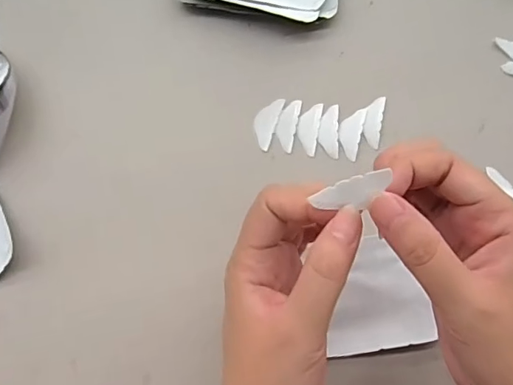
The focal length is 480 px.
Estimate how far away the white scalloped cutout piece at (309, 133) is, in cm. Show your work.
Endpoints: (320, 103), (310, 157)
True size ≈ 4.0 cm
Size in the image = sqrt((320 - 310)^2 + (157 - 103)^2) = 55 px
Depth = focal length * true size / size in the image = 480 * 4.0 / 55 = 34.9 cm
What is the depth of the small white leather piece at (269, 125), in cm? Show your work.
Endpoints: (281, 98), (263, 151)
True size ≈ 4.2 cm
Size in the image = sqrt((281 - 263)^2 + (151 - 98)^2) = 56 px
Depth = focal length * true size / size in the image = 480 * 4.2 / 56 = 36.0 cm
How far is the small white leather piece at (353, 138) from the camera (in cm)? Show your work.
Endpoints: (362, 108), (351, 161)
True size ≈ 4.0 cm
Size in the image = sqrt((362 - 351)^2 + (161 - 108)^2) = 54 px
Depth = focal length * true size / size in the image = 480 * 4.0 / 54 = 35.6 cm
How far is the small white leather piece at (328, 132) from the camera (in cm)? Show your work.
Endpoints: (335, 104), (335, 159)
True size ≈ 4.0 cm
Size in the image = 159 - 104 = 55 px
Depth = focal length * true size / size in the image = 480 * 4.0 / 55 = 34.9 cm
